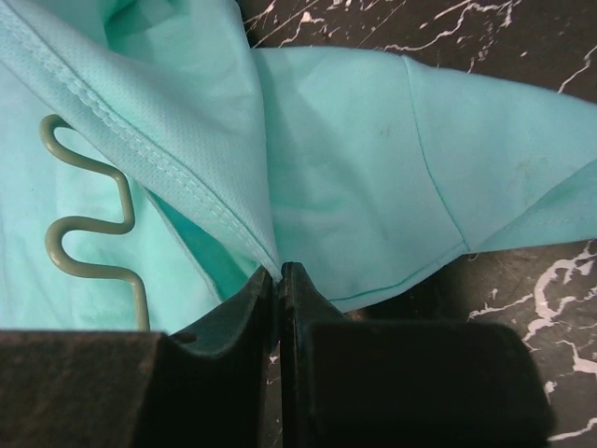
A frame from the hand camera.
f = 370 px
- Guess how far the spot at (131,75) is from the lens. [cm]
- The camera is separated from the spot at (131,75) by 13.9 centimetres.
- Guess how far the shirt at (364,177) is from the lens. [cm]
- The camera is separated from the shirt at (364,177) by 18.5 centimetres.
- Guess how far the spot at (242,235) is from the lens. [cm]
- The camera is separated from the spot at (242,235) by 13.6 centimetres.
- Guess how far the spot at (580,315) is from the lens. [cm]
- The camera is separated from the spot at (580,315) by 15.8 centimetres.
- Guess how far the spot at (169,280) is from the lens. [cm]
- The camera is separated from the spot at (169,280) by 23.6 centimetres.
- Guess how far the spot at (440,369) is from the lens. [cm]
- The camera is separated from the spot at (440,369) by 3.2 centimetres.
